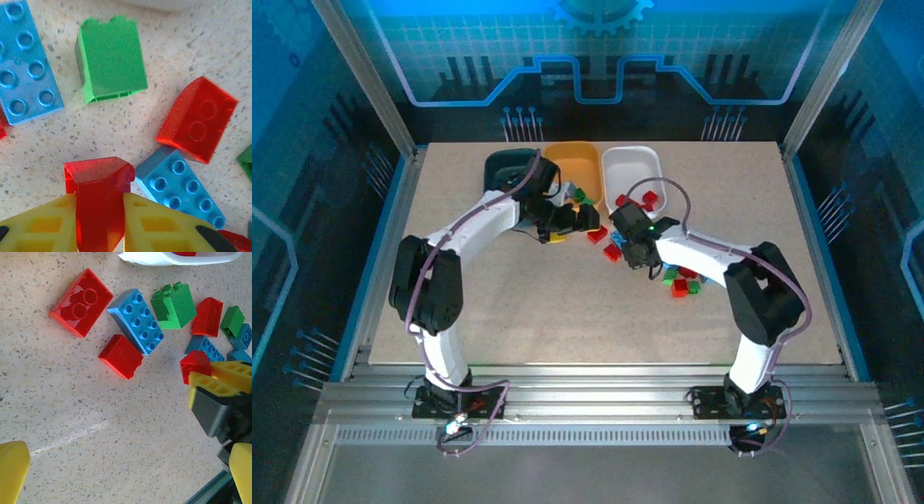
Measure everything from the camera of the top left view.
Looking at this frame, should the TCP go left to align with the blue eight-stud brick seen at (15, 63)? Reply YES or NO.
YES
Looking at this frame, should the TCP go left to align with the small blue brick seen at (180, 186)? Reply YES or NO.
NO
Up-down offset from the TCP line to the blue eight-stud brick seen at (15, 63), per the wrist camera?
up 5.5 centimeters
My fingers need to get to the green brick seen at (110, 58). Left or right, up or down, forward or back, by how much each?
right 0.5 centimeters, up 5.7 centimeters, forward 4.6 centimeters
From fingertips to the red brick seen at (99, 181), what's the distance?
roughly 2.2 centimeters
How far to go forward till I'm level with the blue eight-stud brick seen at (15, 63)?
roughly 4.6 centimeters
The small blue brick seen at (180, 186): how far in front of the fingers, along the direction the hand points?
roughly 3.3 centimeters
